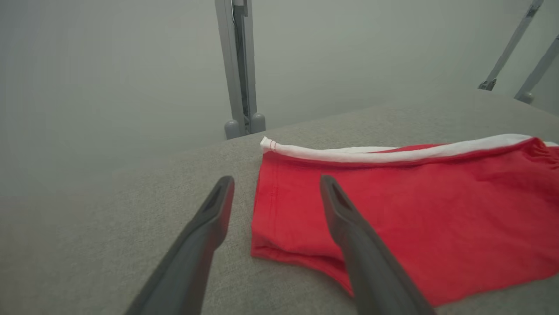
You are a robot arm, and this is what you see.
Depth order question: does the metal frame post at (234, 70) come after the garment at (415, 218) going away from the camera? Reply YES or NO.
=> YES
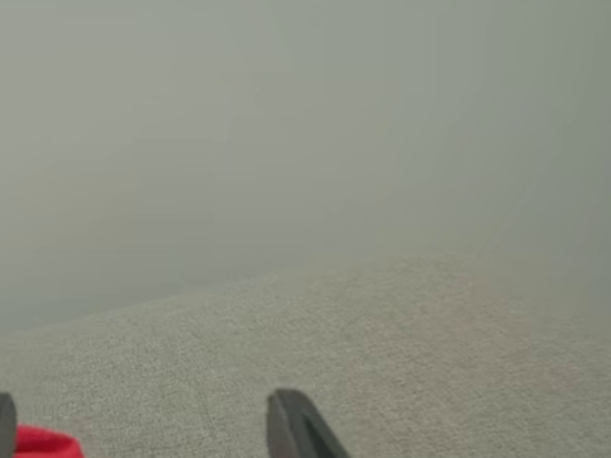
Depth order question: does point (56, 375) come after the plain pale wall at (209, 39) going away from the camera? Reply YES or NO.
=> NO
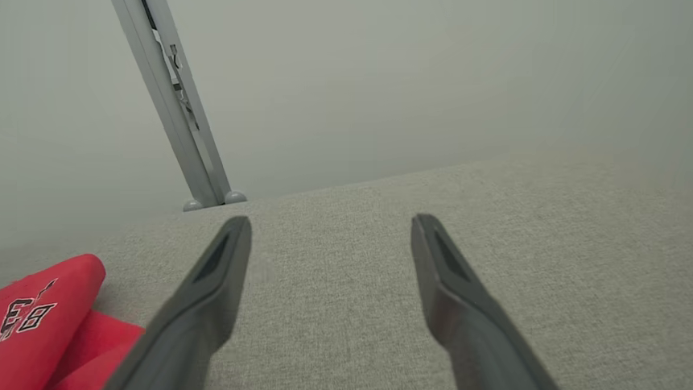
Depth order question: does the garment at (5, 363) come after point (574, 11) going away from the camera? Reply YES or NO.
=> NO
